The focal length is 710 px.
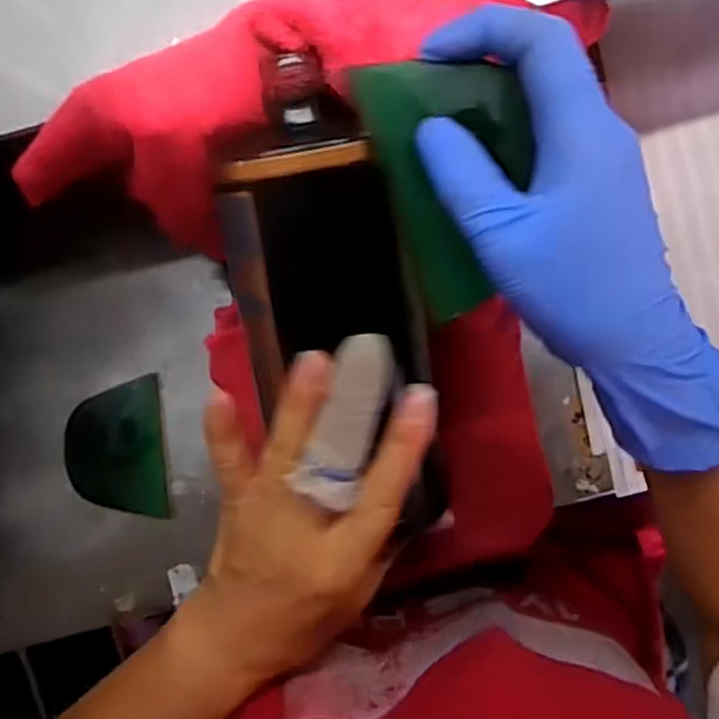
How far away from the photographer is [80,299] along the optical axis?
0.426 m

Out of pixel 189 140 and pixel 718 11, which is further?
pixel 718 11

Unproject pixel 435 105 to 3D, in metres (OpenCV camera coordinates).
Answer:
(0.027, -0.089, 0.250)

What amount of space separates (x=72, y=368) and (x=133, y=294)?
0.059 meters

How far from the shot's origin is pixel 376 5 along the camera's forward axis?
266 millimetres

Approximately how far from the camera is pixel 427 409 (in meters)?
0.271

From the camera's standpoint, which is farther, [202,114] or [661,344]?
[202,114]

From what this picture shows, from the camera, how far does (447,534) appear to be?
1.186 feet

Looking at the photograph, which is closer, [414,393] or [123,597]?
[414,393]

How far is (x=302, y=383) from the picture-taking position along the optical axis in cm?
26.2

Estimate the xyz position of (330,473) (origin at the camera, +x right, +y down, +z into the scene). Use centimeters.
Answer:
(-1.1, 4.3, 26.6)

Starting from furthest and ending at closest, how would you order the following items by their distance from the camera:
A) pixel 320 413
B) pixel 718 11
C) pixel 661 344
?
pixel 718 11 → pixel 320 413 → pixel 661 344

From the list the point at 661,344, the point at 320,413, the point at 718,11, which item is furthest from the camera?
the point at 718,11

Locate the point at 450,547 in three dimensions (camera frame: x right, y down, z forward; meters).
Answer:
(0.047, 0.096, 0.363)

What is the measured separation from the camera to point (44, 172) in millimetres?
317

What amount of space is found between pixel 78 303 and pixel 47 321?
21mm

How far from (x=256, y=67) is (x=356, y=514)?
6.91 inches

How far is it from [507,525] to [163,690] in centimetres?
18.6

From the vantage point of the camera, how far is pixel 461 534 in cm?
36.4

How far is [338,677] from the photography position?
1.104ft

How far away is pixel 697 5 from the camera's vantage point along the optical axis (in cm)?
40.5

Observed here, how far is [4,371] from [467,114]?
1.048 feet

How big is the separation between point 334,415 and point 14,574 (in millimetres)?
280
